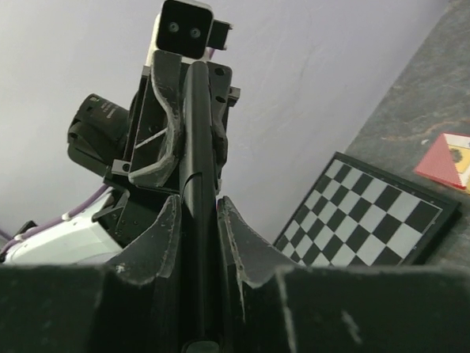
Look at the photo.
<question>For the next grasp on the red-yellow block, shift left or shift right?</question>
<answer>right</answer>
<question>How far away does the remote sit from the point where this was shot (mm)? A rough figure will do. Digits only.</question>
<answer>152</answer>
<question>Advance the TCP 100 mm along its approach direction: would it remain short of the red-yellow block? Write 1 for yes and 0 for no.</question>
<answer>1</answer>
